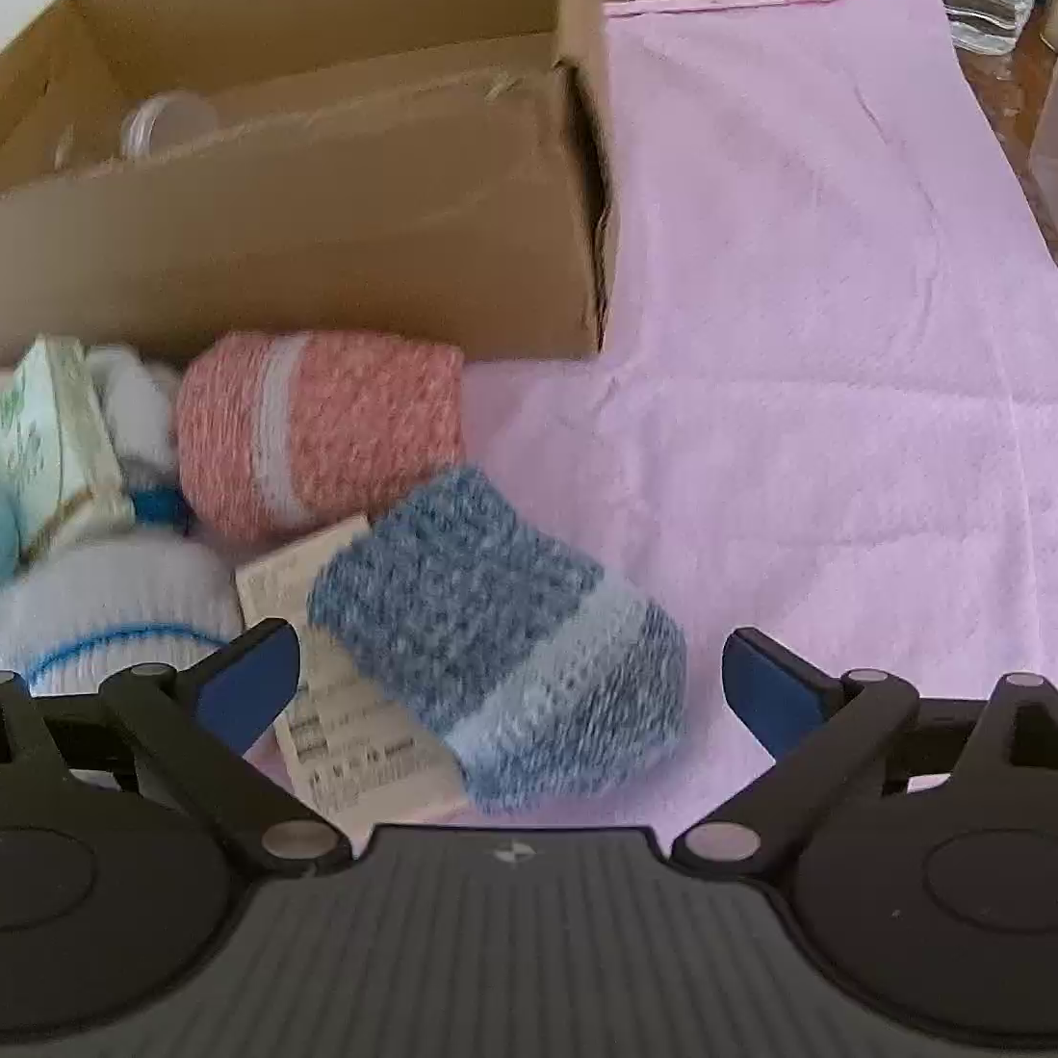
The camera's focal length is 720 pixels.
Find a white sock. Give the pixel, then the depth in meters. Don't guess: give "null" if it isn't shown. (105, 616), 0.15m
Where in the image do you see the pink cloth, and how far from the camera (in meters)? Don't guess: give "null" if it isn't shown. (827, 347), 0.20m
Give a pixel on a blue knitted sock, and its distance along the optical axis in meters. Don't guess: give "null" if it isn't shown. (500, 635), 0.13m
